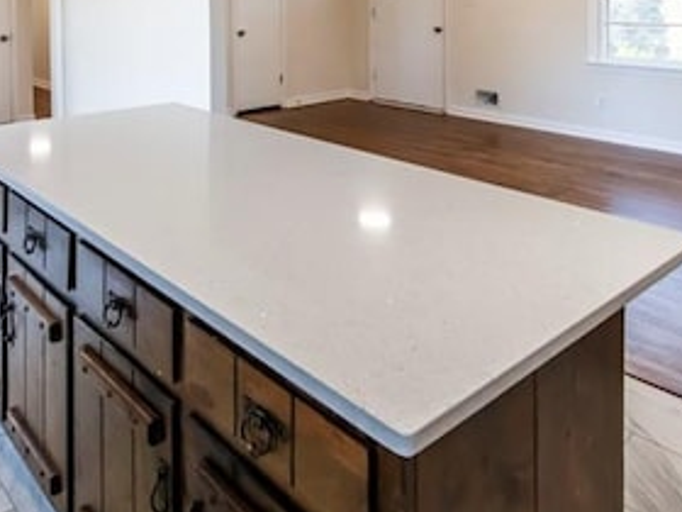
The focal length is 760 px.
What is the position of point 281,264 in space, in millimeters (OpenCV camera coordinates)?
(-110, 12, 1364)

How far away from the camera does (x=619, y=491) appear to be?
4.94 ft

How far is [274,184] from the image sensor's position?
74.3 inches

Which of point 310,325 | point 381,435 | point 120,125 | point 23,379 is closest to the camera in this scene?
point 381,435

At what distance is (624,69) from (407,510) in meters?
6.57

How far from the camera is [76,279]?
65.1 inches

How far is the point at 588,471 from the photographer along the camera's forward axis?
141 cm

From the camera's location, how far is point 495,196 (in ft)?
6.10

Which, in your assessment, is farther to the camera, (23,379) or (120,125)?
(120,125)

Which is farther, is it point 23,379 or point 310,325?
point 23,379

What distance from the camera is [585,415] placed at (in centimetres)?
138

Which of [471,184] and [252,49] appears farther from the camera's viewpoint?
[252,49]

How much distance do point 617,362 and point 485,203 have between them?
1.56ft

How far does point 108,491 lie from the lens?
1640 mm

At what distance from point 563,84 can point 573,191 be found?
2278mm

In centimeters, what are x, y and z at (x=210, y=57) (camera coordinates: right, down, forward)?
(-83, -127, 468)

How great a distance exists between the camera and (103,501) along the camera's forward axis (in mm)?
1667

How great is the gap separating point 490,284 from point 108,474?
0.90 meters

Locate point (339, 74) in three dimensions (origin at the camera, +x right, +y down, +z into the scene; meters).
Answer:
(-0.03, -2.18, 8.98)

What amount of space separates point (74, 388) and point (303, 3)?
7279 millimetres

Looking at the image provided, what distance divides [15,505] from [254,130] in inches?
52.9

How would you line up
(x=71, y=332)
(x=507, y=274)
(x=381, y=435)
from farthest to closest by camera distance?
1. (x=71, y=332)
2. (x=507, y=274)
3. (x=381, y=435)
